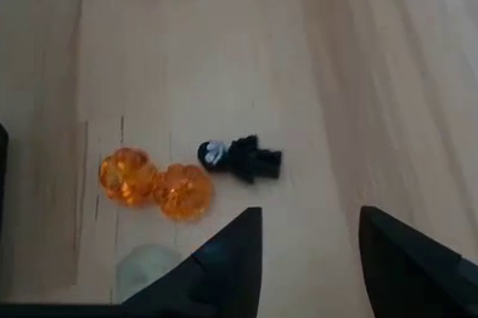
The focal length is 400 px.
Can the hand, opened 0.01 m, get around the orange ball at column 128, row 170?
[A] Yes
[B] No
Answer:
B
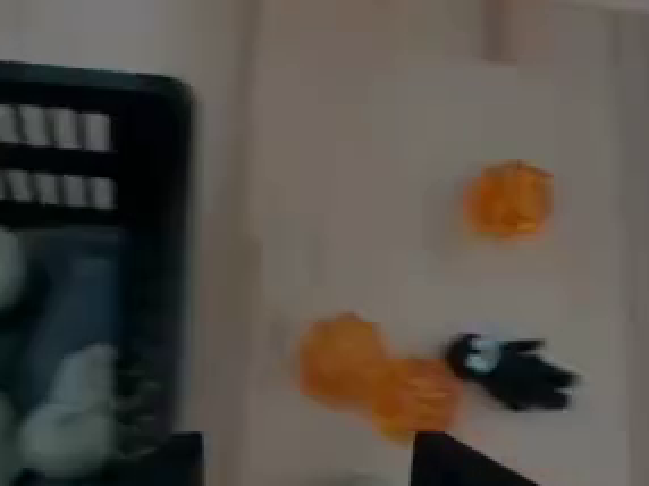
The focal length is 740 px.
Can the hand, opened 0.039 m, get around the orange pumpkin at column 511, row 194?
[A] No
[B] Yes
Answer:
B
